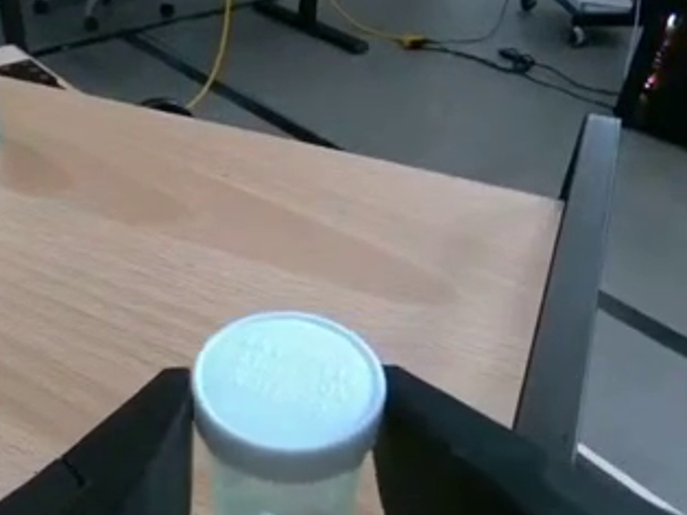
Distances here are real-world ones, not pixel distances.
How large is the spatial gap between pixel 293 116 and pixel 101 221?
2.356 metres

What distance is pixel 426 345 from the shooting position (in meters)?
0.194

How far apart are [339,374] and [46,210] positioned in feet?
0.547

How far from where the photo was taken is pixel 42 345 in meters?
0.178

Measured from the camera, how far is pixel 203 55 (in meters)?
2.906

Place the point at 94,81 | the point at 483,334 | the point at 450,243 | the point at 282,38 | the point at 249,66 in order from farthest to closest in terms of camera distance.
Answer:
the point at 282,38, the point at 249,66, the point at 94,81, the point at 450,243, the point at 483,334

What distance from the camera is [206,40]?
306.4cm

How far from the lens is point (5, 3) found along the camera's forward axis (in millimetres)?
2364

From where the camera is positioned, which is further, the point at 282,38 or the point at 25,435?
the point at 282,38

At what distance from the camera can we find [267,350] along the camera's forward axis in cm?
10.1

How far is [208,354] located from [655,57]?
2.747 metres

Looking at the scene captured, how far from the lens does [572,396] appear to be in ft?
0.453

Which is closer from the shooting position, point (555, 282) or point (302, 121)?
point (555, 282)

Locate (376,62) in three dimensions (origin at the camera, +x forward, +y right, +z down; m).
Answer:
(2.986, 0.122, -0.802)

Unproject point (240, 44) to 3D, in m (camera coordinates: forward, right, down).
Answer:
(3.045, -0.448, -0.920)

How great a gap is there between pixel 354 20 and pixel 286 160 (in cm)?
325.1

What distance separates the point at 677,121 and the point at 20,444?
107.08 inches

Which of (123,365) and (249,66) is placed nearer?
(123,365)

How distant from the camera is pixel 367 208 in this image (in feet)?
0.808

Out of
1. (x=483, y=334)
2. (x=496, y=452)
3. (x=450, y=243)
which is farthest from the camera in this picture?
(x=450, y=243)

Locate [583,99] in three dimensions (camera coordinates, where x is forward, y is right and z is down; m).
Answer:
(2.831, 0.878, -0.590)

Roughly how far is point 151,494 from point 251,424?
0.025 m

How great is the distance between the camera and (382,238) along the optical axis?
0.233m
